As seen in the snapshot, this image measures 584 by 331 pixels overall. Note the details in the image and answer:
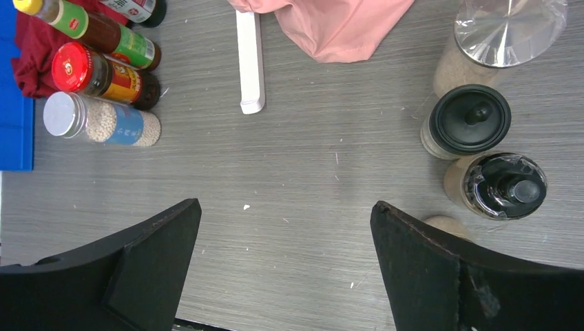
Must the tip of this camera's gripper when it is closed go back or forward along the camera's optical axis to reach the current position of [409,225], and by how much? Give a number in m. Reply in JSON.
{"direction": "back", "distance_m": 0.046}

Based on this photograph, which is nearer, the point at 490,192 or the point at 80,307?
the point at 80,307

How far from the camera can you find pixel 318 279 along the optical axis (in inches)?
16.25

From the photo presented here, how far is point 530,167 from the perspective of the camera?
24.2 centimetres

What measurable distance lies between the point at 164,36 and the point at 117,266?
0.517 meters

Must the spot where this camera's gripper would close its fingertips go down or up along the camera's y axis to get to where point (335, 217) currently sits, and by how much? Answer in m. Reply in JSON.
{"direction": "down", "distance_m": 0.048}

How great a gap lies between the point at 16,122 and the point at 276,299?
60.0cm

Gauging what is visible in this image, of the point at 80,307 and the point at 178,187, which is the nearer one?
the point at 80,307

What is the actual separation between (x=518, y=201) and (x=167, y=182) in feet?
1.530

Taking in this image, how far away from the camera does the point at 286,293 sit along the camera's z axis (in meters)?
0.427

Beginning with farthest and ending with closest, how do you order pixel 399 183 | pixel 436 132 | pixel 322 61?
pixel 322 61, pixel 399 183, pixel 436 132

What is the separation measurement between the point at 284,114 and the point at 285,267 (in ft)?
0.723

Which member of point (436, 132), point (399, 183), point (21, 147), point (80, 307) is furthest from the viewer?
point (21, 147)

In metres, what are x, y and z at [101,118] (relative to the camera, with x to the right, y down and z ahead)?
(-0.252, -0.068, 0.398)

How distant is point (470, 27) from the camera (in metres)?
0.221

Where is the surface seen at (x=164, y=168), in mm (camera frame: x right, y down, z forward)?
(-208, -1, 499)

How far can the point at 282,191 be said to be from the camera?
0.431m

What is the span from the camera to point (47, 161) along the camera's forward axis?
1.943ft

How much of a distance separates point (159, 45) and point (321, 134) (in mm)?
325

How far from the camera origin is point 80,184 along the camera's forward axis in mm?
562

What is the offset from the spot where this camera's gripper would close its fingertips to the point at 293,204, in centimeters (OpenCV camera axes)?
(1.1, 3.2, 27.6)

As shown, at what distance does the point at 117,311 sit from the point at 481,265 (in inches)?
3.62

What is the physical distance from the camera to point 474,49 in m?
0.220

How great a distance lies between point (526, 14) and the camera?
0.677ft

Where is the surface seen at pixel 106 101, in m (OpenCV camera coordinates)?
(-0.257, -0.095, 0.417)

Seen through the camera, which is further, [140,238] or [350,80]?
[350,80]

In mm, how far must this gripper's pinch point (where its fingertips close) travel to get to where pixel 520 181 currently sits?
190
